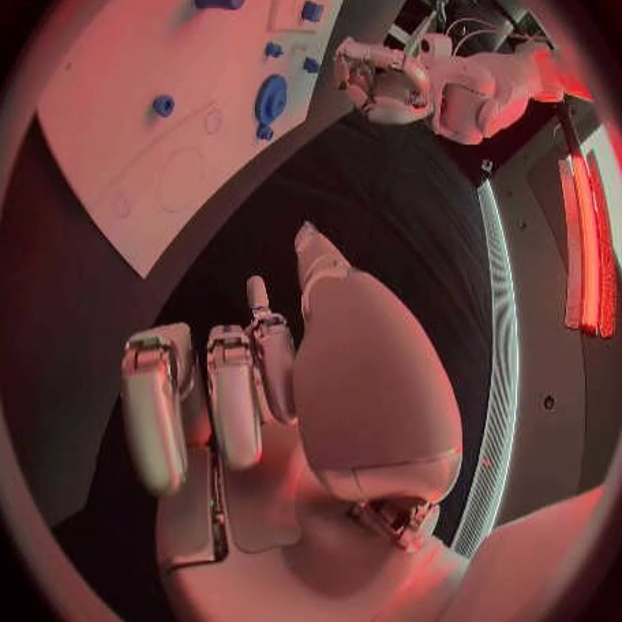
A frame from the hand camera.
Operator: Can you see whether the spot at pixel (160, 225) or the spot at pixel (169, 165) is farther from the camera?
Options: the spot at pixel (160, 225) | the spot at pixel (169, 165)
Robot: the spot at pixel (160, 225)
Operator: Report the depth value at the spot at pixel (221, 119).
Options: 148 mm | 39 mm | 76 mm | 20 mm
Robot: 148 mm
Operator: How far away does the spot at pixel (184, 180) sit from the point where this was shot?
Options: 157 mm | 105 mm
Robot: 157 mm
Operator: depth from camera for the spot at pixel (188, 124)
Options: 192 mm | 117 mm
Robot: 117 mm
